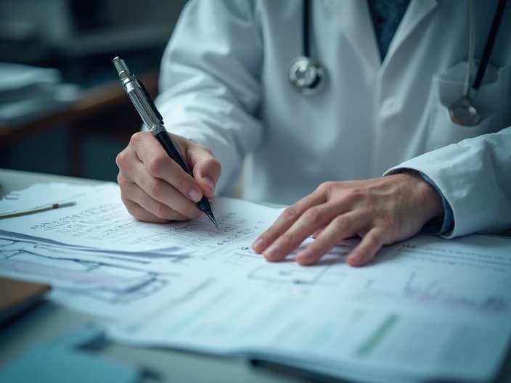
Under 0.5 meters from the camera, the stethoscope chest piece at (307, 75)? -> No.
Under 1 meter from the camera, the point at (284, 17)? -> Yes.
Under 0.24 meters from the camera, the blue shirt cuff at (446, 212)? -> No.
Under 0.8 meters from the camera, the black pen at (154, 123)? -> Yes.
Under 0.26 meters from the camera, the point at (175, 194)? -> No.
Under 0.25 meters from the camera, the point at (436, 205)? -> No.
